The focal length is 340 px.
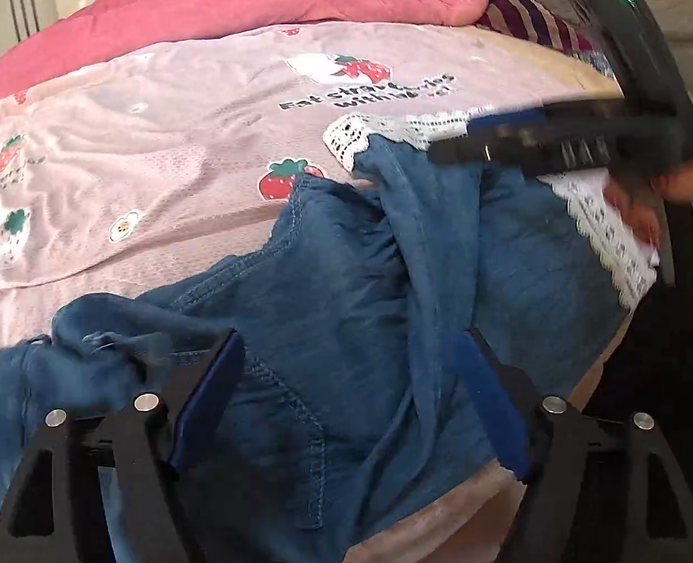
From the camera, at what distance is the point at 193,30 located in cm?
50.5

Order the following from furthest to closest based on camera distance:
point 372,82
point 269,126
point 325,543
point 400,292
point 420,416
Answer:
point 372,82 → point 269,126 → point 400,292 → point 420,416 → point 325,543

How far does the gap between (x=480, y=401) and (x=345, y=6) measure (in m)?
0.84

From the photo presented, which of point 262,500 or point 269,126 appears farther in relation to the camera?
point 269,126

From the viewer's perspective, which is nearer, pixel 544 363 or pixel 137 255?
pixel 544 363

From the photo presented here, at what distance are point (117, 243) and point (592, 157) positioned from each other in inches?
12.09

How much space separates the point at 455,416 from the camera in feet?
0.55

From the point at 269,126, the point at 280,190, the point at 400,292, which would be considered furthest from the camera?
the point at 269,126

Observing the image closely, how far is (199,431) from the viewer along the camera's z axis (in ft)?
0.25

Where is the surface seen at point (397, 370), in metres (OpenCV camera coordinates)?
(0.027, 0.047, 0.176)

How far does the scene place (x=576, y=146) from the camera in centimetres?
10.9

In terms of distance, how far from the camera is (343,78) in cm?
40.9

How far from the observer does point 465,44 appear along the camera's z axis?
58.0 cm

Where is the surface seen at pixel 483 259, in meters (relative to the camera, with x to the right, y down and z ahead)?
(0.093, -0.014, 0.220)

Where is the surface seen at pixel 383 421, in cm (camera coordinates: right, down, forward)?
(1.8, 7.0, 16.1)

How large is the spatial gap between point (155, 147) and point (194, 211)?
0.410 ft

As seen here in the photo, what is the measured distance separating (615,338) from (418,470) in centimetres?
20.3

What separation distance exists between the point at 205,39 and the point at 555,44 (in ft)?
3.56

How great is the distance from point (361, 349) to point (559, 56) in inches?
44.57

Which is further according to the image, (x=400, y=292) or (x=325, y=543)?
(x=400, y=292)

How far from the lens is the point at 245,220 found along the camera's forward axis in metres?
0.25

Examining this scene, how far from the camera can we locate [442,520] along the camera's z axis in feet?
0.52

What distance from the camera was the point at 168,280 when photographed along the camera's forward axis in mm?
207
